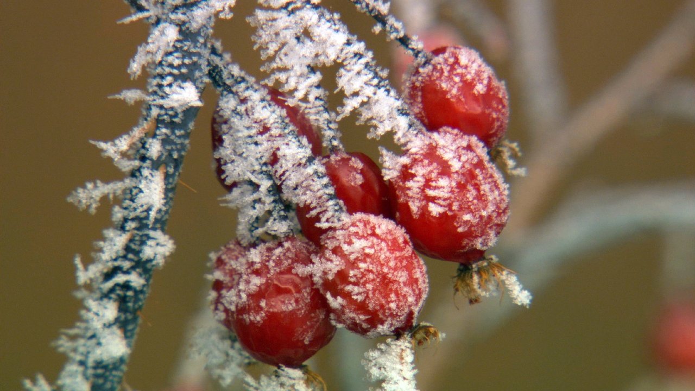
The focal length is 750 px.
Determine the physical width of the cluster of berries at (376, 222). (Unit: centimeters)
2.6

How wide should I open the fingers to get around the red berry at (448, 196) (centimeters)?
1.0

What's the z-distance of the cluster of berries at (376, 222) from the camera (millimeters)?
65

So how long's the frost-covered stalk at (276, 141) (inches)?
0.7

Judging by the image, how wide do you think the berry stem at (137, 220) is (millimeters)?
5

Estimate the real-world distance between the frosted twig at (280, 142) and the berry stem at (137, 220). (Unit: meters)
0.015

